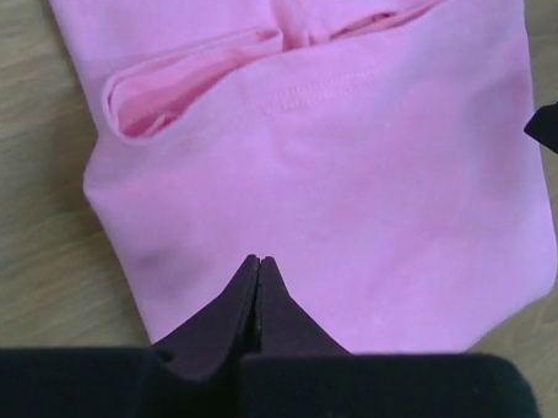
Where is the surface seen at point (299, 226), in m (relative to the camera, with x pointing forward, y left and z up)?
(0.212, -0.009, -0.008)

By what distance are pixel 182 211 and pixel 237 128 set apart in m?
0.038

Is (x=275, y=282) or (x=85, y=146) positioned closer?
(x=275, y=282)

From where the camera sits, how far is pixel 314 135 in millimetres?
204

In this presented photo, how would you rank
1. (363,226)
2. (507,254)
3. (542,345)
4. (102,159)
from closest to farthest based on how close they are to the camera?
1. (102,159)
2. (363,226)
3. (507,254)
4. (542,345)

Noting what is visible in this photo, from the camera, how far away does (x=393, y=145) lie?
23.1cm

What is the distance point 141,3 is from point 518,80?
0.207 metres

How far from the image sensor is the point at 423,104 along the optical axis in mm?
236

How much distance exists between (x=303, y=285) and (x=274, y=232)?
31 millimetres

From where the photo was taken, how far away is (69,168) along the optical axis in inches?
6.86

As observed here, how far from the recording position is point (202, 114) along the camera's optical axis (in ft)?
0.569

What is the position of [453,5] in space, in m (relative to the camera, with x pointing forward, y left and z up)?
(0.223, -0.082, 0.096)

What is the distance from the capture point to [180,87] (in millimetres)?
170

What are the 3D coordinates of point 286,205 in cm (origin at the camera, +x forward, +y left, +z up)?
(20.6, -0.3, 0.2)

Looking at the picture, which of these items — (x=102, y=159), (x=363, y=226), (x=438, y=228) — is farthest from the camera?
(x=438, y=228)

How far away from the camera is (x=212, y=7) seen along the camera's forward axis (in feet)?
0.589

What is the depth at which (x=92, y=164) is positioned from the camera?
0.157m

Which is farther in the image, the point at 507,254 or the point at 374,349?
the point at 507,254

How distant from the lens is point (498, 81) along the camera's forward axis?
0.259 metres

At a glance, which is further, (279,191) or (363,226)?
(363,226)

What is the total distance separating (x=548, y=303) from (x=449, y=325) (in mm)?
125

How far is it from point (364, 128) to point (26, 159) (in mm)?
139
